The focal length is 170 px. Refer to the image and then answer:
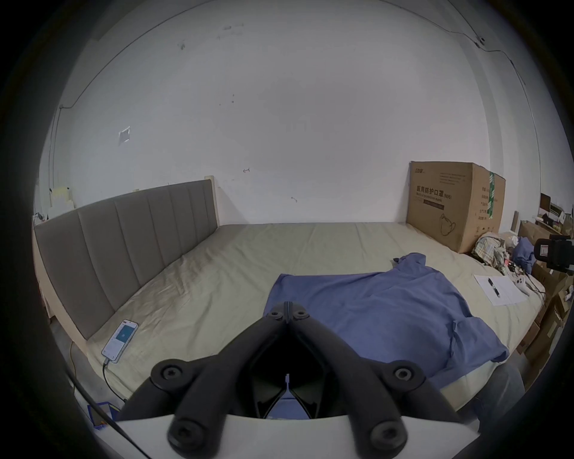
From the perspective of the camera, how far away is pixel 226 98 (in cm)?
95.3

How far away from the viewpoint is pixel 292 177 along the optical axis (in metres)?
1.134

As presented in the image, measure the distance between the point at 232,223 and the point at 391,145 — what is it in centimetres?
135.8

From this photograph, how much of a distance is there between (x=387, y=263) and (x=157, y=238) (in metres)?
0.975

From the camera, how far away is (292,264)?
652 mm

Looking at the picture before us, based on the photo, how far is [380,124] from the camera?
95.4cm

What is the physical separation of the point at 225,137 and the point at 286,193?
61.9 centimetres

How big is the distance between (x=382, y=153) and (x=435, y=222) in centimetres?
61.1

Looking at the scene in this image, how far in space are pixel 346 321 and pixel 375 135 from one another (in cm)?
120.5

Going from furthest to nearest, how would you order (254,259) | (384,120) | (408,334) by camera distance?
(384,120)
(254,259)
(408,334)

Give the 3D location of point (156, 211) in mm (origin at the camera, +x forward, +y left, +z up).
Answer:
(585, 561, 80)

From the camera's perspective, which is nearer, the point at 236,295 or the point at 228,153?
the point at 236,295

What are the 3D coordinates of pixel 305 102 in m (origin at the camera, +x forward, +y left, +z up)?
(0.950, -0.129, 0.878)

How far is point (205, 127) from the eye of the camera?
3.385 feet

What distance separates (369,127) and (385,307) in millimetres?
1160

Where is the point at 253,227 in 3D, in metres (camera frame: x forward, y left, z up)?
(1.140, 0.229, 0.019)

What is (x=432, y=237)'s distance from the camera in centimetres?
84.2

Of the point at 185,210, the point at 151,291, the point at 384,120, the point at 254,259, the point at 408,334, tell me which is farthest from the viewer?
the point at 384,120

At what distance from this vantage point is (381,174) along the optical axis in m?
1.081

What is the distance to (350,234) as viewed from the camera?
37.11 inches

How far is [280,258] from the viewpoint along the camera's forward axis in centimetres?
70.5

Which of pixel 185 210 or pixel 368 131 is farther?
pixel 368 131

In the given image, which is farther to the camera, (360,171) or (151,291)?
(360,171)
